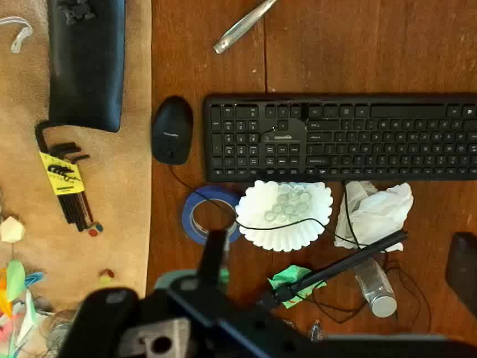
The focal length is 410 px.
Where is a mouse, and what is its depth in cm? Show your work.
Pixel: (173, 123)
Endpoints: (169, 164), (174, 96)
Apparent size = sqrt((174 - 169)^2 + (164 - 96)^2) = 68 px
Real size: about 10.5 cm
Depth = focal length * real size / apparent size = 410 * 10.5 / 68 = 63.3 cm
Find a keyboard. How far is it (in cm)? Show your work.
Pixel: (280, 137)
Endpoints: (350, 95), (351, 179)
Apparent size = sqrt((351 - 350)^2 + (179 - 95)^2) = 84 px
Real size: about 13.4 cm
Depth = focal length * real size / apparent size = 410 * 13.4 / 84 = 65.4 cm
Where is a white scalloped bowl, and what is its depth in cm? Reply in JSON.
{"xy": [277, 204], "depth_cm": 66.5}
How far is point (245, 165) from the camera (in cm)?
65.2
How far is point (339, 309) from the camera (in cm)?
82.4
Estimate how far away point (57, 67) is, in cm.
57.3
